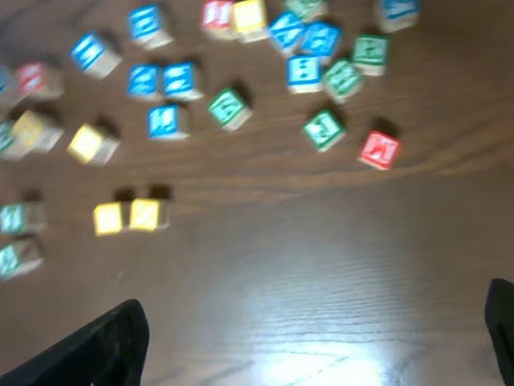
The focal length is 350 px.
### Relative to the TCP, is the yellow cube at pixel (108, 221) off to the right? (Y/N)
N

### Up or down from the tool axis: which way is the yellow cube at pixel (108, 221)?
down

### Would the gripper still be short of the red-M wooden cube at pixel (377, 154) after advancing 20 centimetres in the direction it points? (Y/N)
Y

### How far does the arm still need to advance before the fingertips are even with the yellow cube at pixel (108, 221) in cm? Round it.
approximately 26 centimetres

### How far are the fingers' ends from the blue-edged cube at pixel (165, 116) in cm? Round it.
approximately 33 centimetres

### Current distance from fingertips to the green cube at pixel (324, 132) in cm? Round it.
approximately 27 centimetres

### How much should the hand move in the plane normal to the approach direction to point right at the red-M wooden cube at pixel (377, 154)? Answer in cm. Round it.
right 7 centimetres, down 4 centimetres

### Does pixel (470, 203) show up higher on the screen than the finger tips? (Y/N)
Y

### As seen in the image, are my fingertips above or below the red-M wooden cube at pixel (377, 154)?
below

